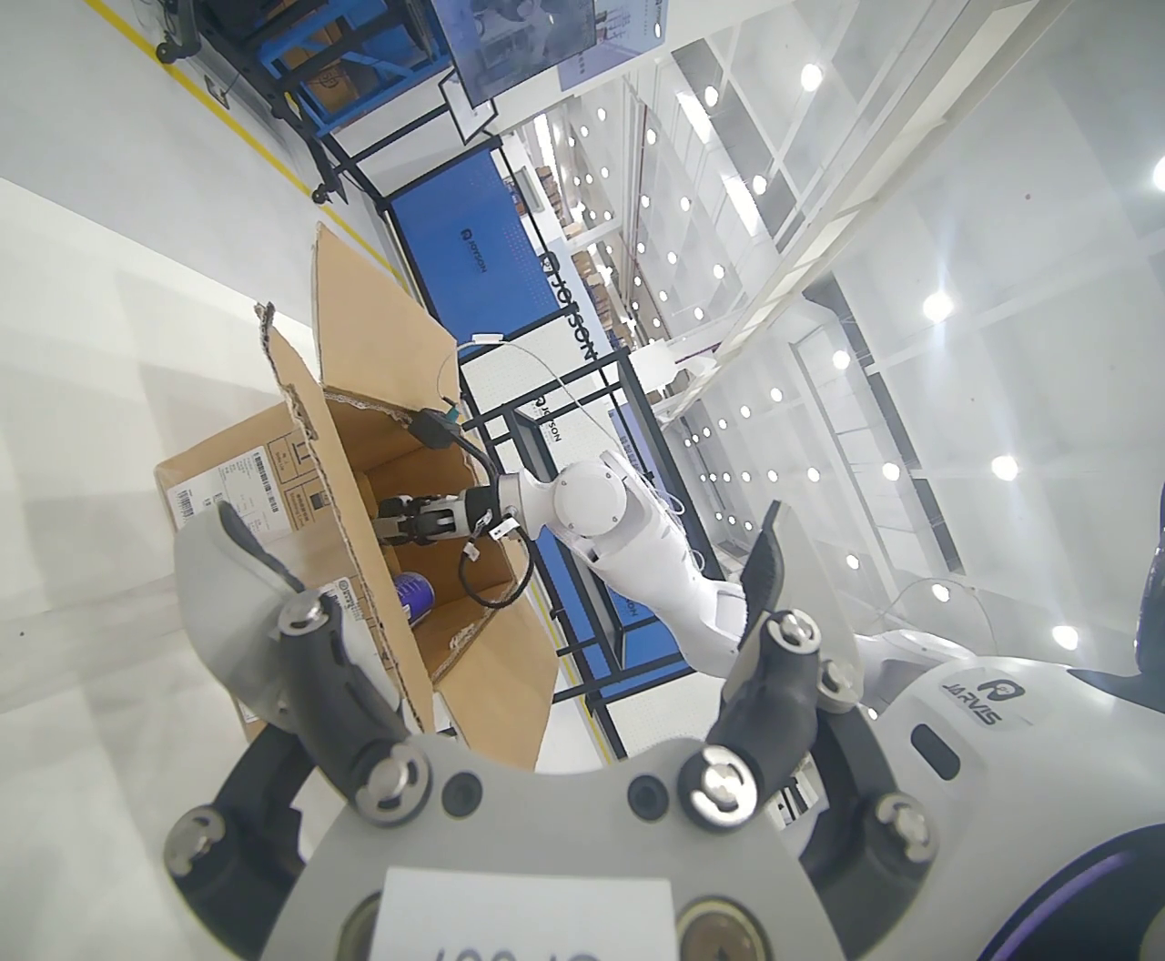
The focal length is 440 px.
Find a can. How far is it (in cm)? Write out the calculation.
Pixel: (414, 589)
Endpoints: (407, 571), (424, 615)
Span in the image = sqrt((424 - 407)**2 + (615 - 571)**2) = 47 px
Actual span ~ 5.7 cm
Depth = focal length * actual span / span in the image = 440 * 5.7 / 47 = 53.4 cm
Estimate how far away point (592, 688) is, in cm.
117.2
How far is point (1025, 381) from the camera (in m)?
3.278
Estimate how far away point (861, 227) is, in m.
4.022
